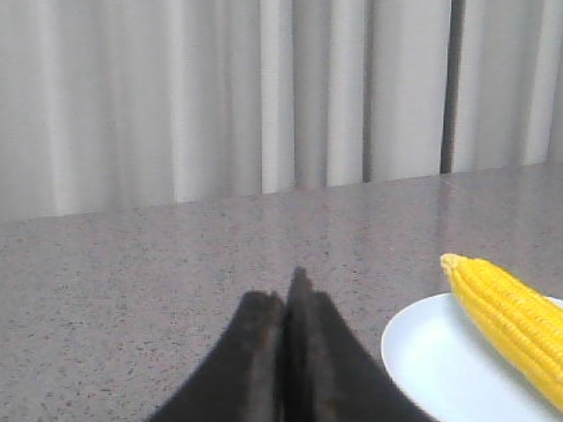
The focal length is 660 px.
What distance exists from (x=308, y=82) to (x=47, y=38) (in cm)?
29.6

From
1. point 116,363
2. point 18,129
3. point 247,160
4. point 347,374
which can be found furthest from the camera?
point 247,160

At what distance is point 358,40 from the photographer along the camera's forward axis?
30.71 inches

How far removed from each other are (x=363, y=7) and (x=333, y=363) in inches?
28.99

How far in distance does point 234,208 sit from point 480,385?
0.390 metres

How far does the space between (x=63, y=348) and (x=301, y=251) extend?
241mm

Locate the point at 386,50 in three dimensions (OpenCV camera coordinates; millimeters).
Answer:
(131, -201, 816)

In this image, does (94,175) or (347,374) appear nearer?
(347,374)

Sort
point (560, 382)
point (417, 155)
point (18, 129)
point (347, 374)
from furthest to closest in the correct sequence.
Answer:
point (417, 155), point (18, 129), point (560, 382), point (347, 374)

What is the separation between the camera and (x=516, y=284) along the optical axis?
460 millimetres

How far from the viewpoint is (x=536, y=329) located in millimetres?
415

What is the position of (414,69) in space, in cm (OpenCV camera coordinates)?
(16.7, -17.8, 81.9)

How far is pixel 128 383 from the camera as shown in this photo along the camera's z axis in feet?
1.452

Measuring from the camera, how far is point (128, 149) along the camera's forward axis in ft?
2.496

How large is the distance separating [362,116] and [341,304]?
0.347 m

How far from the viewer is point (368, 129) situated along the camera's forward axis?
33.51 inches

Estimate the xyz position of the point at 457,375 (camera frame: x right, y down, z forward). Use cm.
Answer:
(11.6, 10.9, 44.0)

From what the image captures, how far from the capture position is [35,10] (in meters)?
0.666

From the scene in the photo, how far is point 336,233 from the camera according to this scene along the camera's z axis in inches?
26.81

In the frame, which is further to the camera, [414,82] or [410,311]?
[414,82]

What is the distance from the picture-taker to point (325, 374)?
0.085 m

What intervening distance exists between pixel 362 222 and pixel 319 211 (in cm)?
5.7

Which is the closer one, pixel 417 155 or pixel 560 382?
pixel 560 382
